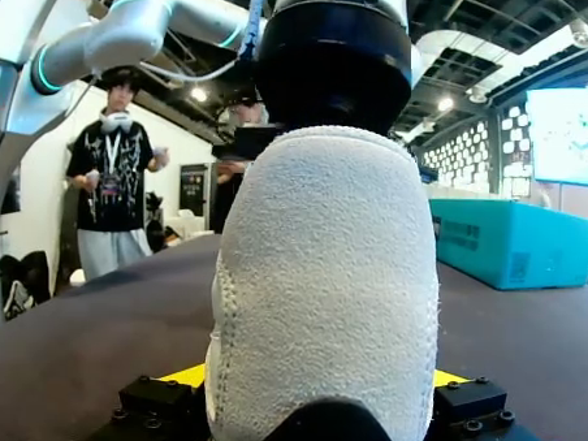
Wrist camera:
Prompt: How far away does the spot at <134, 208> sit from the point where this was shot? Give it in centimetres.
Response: Roughly 130.4 centimetres from the viewpoint.

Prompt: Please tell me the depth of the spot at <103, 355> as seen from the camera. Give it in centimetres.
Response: It's roughly 15.5 centimetres from the lens.

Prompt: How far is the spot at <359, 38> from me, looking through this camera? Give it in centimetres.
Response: Roughly 8.0 centimetres.

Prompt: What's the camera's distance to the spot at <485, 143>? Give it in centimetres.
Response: I'd say 536.5 centimetres.

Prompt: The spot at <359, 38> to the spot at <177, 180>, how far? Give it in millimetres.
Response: 4996 millimetres

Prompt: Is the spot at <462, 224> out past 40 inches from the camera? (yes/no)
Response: no

